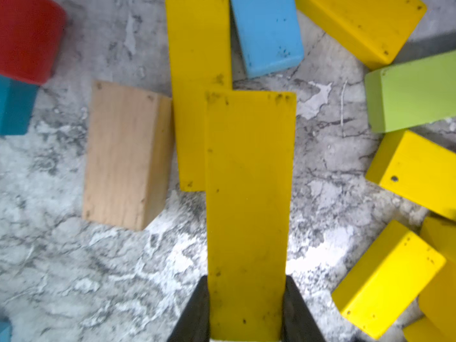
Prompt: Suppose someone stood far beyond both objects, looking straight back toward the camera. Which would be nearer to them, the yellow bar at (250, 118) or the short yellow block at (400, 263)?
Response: The short yellow block.

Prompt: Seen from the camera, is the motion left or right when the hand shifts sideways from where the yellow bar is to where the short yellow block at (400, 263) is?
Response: Right.

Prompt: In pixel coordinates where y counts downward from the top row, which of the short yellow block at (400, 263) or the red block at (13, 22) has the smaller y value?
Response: The red block.

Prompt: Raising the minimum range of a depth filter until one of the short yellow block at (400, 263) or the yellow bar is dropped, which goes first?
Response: The yellow bar.

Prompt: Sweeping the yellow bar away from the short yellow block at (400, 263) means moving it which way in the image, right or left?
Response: Left.

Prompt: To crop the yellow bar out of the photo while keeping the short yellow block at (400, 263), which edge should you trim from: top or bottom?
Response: Top.

